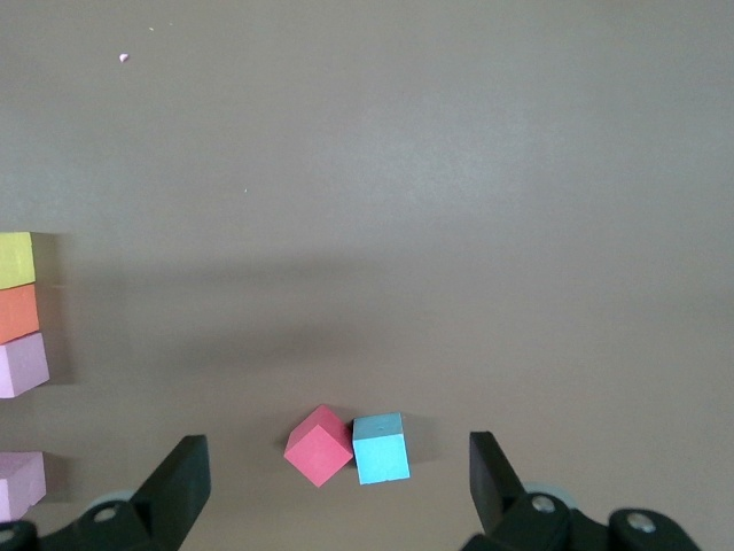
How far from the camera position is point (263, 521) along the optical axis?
1.978ft

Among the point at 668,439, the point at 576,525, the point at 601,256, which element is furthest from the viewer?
the point at 668,439

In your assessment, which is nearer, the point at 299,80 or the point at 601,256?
the point at 299,80

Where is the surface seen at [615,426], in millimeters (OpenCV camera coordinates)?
(329, 200, 590)

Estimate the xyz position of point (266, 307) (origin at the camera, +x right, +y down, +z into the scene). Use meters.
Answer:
(-0.130, 0.037, 0.558)

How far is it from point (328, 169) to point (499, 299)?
26.7 cm

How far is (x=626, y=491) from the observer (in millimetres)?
605

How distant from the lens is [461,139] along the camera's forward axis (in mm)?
531

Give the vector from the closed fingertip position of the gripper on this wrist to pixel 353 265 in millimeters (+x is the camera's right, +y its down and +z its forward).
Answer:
(-9, -74, 388)

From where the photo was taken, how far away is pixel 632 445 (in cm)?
59.5

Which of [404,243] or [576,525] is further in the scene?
[404,243]

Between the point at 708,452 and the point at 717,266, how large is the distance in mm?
256

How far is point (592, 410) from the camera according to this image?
587mm

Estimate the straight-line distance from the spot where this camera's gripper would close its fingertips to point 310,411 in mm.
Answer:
437

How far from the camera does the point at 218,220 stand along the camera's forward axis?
541 millimetres

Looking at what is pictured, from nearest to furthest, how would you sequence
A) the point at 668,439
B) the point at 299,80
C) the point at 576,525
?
the point at 576,525
the point at 299,80
the point at 668,439

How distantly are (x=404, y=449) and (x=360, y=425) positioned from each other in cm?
6.4

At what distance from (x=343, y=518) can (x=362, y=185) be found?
17.60 inches

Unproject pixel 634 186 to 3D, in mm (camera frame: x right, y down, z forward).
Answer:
(326, -112, 543)

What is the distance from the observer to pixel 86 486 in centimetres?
59.1

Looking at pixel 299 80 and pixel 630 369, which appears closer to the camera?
pixel 299 80

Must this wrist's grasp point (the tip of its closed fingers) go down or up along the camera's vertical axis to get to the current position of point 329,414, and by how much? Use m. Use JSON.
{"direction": "down", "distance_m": 0.116}

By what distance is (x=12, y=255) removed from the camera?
1.676ft

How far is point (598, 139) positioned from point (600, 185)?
55 mm

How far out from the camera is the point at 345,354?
0.569 meters

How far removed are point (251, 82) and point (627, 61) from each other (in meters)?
0.444

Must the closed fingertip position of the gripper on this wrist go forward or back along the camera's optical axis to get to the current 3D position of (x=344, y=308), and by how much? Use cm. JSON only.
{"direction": "forward", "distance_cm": 39.6}
